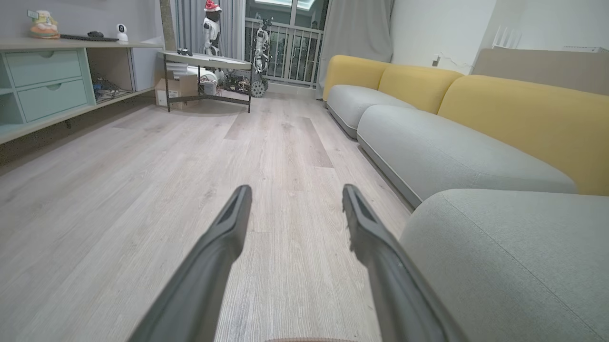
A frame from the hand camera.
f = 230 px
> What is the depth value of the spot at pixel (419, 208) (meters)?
About 0.643 meters
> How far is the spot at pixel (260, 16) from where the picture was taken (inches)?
About 140.9 inches
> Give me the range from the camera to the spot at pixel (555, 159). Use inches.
About 38.6 inches
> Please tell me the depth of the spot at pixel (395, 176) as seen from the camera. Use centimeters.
About 124.3 centimeters
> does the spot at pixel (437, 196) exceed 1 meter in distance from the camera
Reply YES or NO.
NO
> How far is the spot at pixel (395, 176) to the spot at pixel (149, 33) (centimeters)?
About 282.2 centimeters
